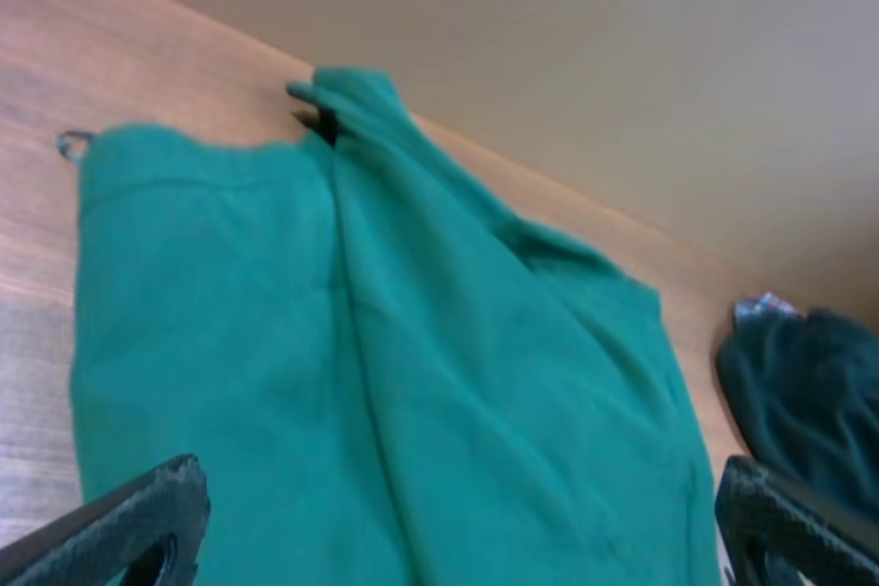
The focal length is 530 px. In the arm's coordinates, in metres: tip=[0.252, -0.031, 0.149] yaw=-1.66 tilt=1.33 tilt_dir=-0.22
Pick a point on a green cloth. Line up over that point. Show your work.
Green cloth: at (355, 336)
Going straight down, the gripper lands: below the image
Offset right in the image ~ 0.005 m
Offset up in the image ~ 0.155 m
Image right, in the arm's axes = (cos(yaw), sin(yaw)) = (cos(-1.66), sin(-1.66)) = (-0.089, -0.996)
Image up, in the arm's axes = (-sin(yaw), cos(yaw)) = (0.996, -0.089)
Move = offset right * image right + offset up * image up = 0.005 * (-0.089, -0.996) + 0.155 * (0.996, -0.089) = (0.154, -0.019) m
Target = tip + move = (0.252, -0.031) + (0.154, -0.019) = (0.406, -0.050) m
Distance to move = sqrt(0.154**2 + (-0.019)**2) = 0.155 m
Lined up already (within 0.02 m)? 0.155 >= 0.02, so no
